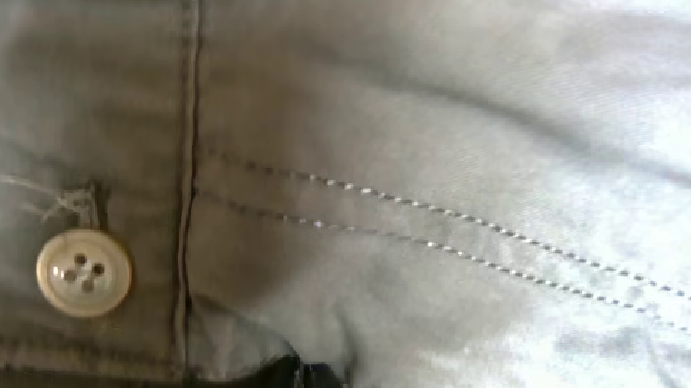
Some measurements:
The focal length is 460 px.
[request] Any idea how far the point at (688, 256) is from the point at (586, 142) (centimeters)?
[reply] approximately 3.5 centimetres
[request] I'd like the distance from the camera to the point at (101, 230). I need it in centimeters.
[reply] approximately 8.8 centimetres
[request] i need the depth for the point at (165, 287)
I need it in centimeters.
[reply] approximately 9.1 centimetres
[request] Measure the straight-line distance from the point at (20, 232) to the point at (101, 230). I need it in centimeters.
[reply] approximately 1.5 centimetres
[request] From the camera's point of view, which is nearer: the point at (688, 256) or the point at (20, 232)?
[reply] the point at (20, 232)
